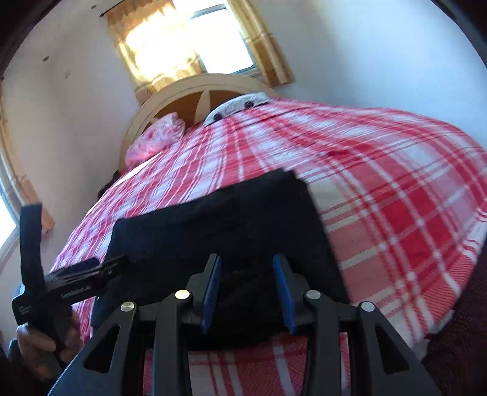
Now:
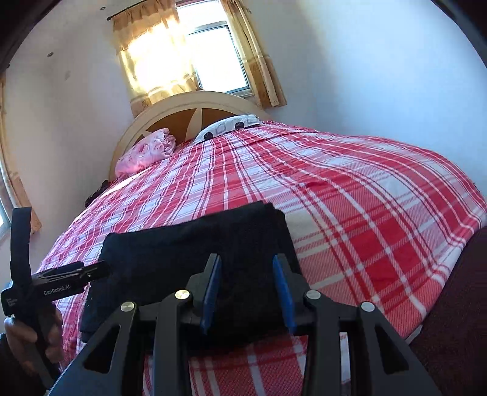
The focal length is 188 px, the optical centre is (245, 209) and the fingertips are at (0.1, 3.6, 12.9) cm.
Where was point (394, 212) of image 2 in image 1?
[423, 181]
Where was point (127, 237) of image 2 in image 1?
[137, 220]
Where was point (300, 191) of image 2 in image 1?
[321, 160]
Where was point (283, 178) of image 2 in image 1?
[300, 150]
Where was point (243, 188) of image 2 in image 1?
[258, 162]
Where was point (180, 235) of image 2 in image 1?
[194, 212]
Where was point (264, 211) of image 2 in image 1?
[283, 181]
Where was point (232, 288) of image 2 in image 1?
[246, 275]
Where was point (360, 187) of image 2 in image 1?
[384, 155]
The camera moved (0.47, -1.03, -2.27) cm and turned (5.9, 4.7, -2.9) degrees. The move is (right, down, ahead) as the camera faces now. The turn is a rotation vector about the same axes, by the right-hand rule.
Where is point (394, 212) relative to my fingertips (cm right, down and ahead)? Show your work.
In image 1: (423, 181)
Lens distortion: too large to triangulate
Depth ≈ 18.2 cm
Right of the camera ≈ 19.0 cm
Down from the camera ≈ 0.3 cm
Offset = (right, down, depth) - fingertips = (19.0, 0.3, 18.2) - (0.1, 3.6, 12.9) = (18.9, -3.3, 5.3) cm
Between the fingers? no
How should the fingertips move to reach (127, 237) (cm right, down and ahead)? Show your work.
In image 1: (137, 220)
Lens distortion: too large to triangulate
Depth ≈ 21.8 cm
Right of the camera ≈ -16.2 cm
Down from the camera ≈ 3.7 cm
Offset = (right, down, depth) - fingertips = (-16.2, 3.7, 21.8) - (0.1, 3.6, 12.9) = (-16.3, 0.1, 8.9) cm
Between the fingers? no
